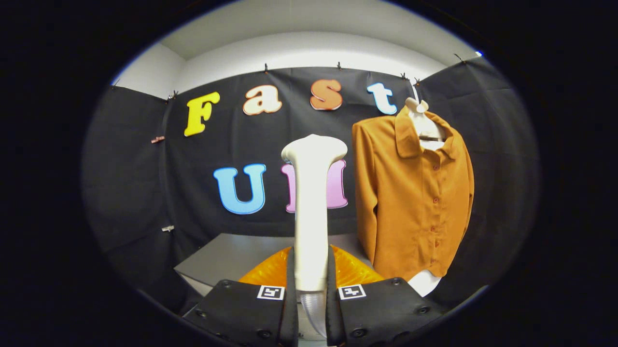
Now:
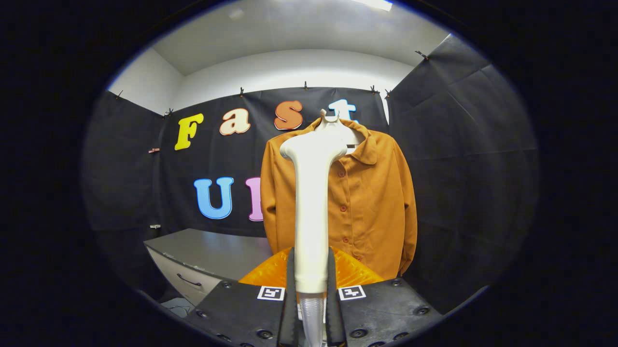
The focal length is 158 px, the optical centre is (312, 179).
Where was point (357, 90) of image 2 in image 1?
[389, 76]
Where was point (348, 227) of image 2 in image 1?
[437, 217]
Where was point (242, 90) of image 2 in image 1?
[267, 67]
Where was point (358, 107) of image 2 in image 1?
[393, 92]
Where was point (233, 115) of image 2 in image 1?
[259, 93]
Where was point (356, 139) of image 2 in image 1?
[439, 132]
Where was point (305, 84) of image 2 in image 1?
[338, 64]
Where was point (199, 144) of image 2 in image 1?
[217, 128]
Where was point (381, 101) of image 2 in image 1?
[412, 88]
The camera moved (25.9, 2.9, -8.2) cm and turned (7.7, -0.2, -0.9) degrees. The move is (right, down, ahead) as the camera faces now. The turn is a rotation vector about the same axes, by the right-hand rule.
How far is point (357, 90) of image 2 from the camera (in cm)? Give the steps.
Match in image 1: (389, 76)
Lens distortion: too large to triangulate
Estimated depth ~ 107.0 cm
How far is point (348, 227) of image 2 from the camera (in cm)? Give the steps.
Match in image 1: (437, 217)
Lens distortion: too large to triangulate
Estimated depth ~ 39.1 cm
